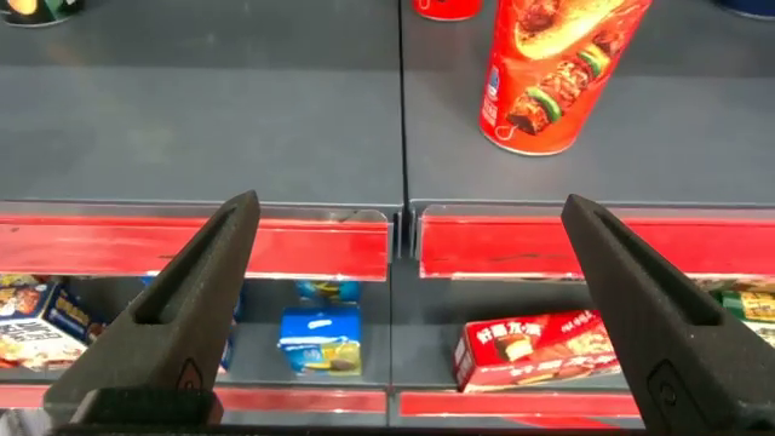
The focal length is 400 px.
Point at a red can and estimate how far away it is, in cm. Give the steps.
Pixel: (551, 73)
Opposite edges: (489, 60), (607, 80)
Apparent span = sqrt((607 - 489)**2 + (80 - 60)**2) = 120 px
Physical span ~ 6.3 cm
Distance = focal length * physical span / apparent span = 400 * 6.3 / 120 = 21.0 cm
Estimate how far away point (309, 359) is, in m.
0.50
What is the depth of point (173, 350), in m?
0.07
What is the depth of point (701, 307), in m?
0.08
